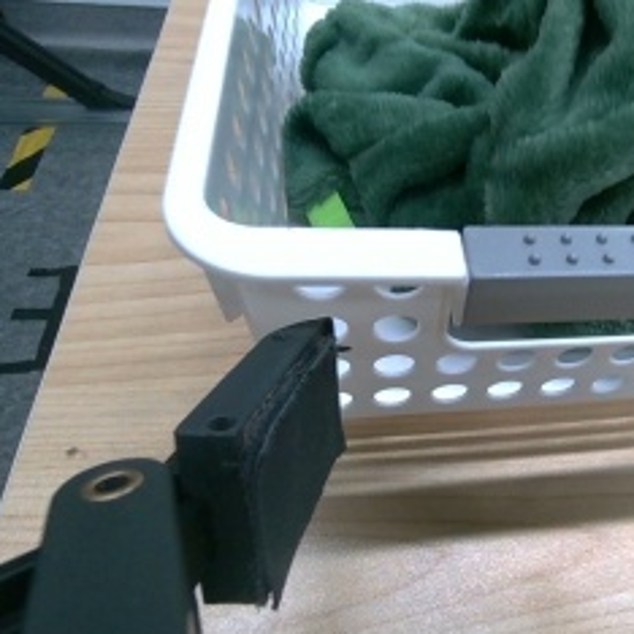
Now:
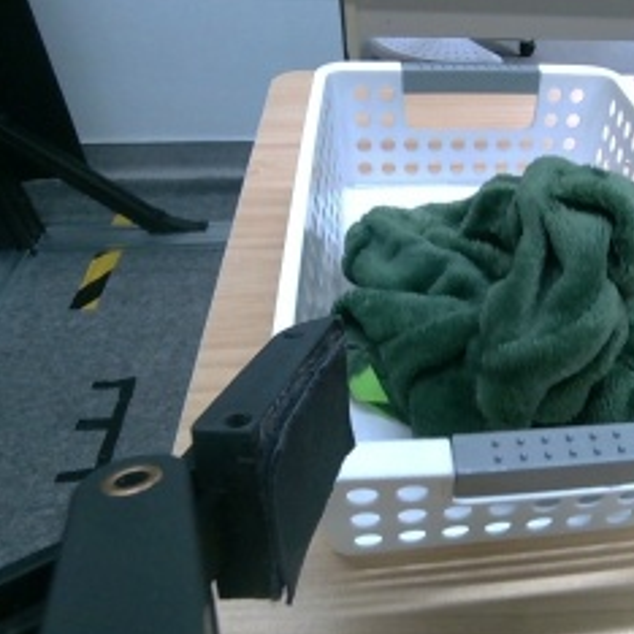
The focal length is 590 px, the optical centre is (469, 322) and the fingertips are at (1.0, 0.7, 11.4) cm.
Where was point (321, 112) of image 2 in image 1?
out of view
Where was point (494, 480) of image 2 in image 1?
[526, 292]
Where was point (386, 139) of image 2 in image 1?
out of view
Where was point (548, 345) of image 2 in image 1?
[591, 133]
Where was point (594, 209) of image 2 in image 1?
out of view
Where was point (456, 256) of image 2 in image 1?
[451, 57]
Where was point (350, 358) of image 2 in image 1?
[311, 185]
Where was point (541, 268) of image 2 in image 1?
[577, 42]
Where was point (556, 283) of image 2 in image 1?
[601, 54]
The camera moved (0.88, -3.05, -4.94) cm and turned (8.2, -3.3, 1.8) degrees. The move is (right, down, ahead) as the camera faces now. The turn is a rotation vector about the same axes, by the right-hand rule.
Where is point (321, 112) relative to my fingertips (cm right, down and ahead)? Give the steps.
Same point in image 1: out of view, so can't triangulate
Depth by eye ≈ 28.1 cm
Right of the camera = (x − centre x) × depth ÷ focal length = (321 − 469) × 28.1 ÷ 590 = -7.0 cm
Down from the camera = (y − centre y) × depth ÷ focal length = (112 − 322) × 28.1 ÷ 590 = -10.0 cm
Offset = (right, down, depth) − fingertips = (-7.0, -10.0, 28.1) − (1.0, 0.7, 11.4) = (-8.0, -10.7, 16.7) cm
Is that point where the fingertips would close? no
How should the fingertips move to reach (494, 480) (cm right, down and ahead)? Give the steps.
Same point in image 1: (526, 292)
Lens distortion: small
Corrected for the turn = (526, 292) rotated by (-8.2, 3.3, -1.8) degrees = (561, 374)
Disparity in y = 374 − 480 = -106 px
Pixels from centre = 374 − 322 = 52 px
Depth = (focal length × move down − pixels from centre × move ahead) ÷ disparity = (590 × (-3.05) − 52 × (-4.94)) ÷ (-106) = (-1799.5 − (-256.88)) ÷ (-106) = -1542.62 ÷ (-106) = 14.6 cm
Right of the camera = (x − centre x) × depth ÷ focal length = (494 − 469) × 14.6 ÷ 590 = 0.6 cm
Down from the camera = (y − centre y) × depth ÷ focal length = (480 − 322) × 14.6 ÷ 590 = 3.9 cm
Offset = (right, down, depth) − fingertips = (0.6, 3.9, 14.6) − (1.0, 0.7, 11.4) = (-0.4, 3.2, 3.2) cm
Is that point where the fingertips would close? no
